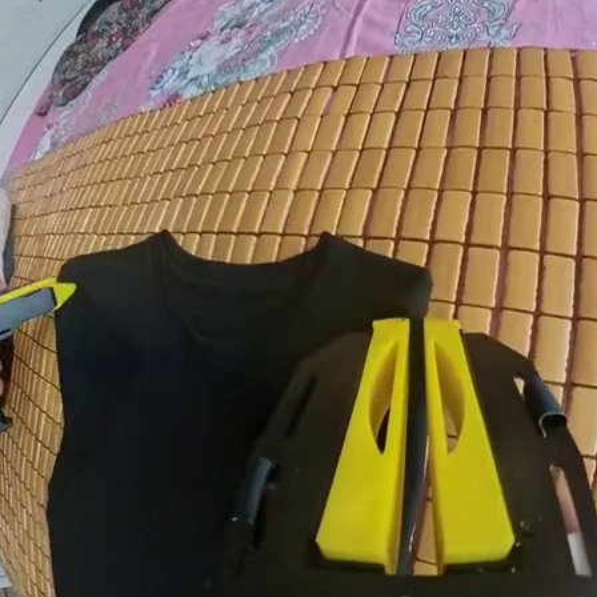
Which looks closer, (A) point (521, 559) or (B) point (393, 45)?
(A) point (521, 559)

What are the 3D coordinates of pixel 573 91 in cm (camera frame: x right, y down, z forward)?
(19.3, -16.4, 20.5)

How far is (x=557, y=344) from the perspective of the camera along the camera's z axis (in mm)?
169

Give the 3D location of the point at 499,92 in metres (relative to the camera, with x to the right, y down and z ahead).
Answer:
(0.142, -0.163, 0.234)

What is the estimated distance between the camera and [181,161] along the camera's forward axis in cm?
40.8

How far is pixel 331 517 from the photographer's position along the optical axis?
0.061 metres

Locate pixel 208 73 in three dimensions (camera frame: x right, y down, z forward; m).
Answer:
(-0.140, -0.302, 0.472)

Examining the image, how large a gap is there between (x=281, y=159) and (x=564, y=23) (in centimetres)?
29.0

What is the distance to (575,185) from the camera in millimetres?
187

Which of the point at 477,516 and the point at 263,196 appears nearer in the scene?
the point at 477,516

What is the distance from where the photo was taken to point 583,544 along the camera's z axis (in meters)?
0.043

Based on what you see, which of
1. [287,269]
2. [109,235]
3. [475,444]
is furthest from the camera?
[109,235]

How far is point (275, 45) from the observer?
1.352 ft

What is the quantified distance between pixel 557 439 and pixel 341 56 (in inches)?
15.37

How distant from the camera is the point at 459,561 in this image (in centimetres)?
4.9

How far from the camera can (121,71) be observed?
679 mm

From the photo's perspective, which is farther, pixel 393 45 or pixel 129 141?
pixel 129 141

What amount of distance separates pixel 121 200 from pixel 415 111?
36.7 centimetres

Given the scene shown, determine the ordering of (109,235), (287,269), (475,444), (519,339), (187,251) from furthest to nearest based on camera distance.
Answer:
1. (109,235)
2. (187,251)
3. (287,269)
4. (519,339)
5. (475,444)

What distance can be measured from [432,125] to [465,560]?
28.0 cm

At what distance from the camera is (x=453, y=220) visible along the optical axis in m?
0.223

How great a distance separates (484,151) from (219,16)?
1.856 feet

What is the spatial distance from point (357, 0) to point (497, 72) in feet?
0.777
